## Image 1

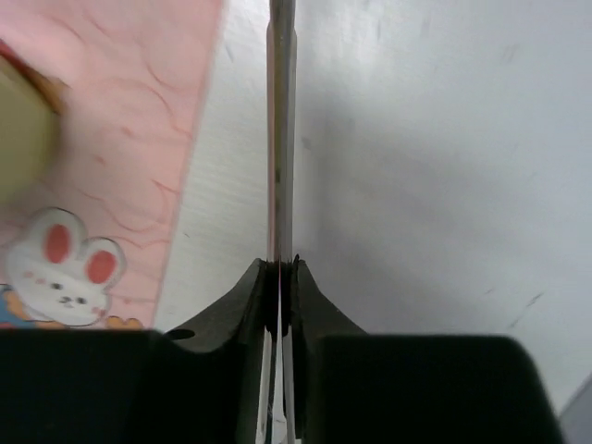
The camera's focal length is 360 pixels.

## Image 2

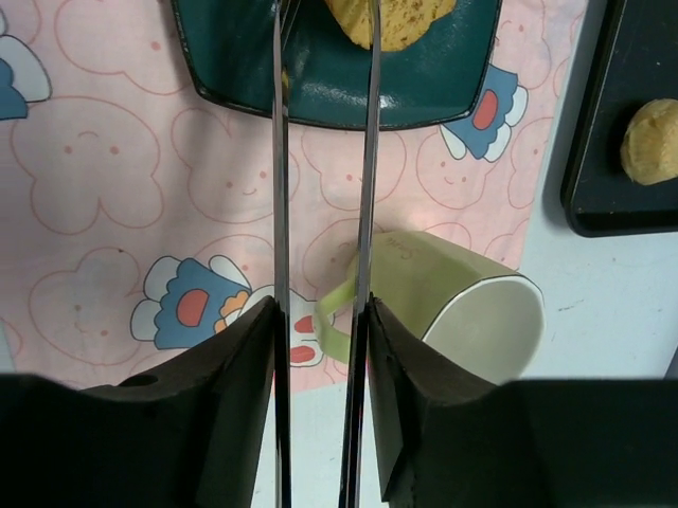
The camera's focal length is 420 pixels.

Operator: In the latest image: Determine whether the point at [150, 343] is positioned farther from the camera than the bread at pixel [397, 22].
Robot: Yes
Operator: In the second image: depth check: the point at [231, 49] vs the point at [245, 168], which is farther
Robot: The point at [245, 168]
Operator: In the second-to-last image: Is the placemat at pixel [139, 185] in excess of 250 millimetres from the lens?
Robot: No
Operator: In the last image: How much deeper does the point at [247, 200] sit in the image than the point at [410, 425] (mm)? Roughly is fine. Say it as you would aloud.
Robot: One hundred eighty-nine millimetres
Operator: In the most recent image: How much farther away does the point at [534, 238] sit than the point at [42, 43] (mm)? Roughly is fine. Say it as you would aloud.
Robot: One hundred sixty-four millimetres
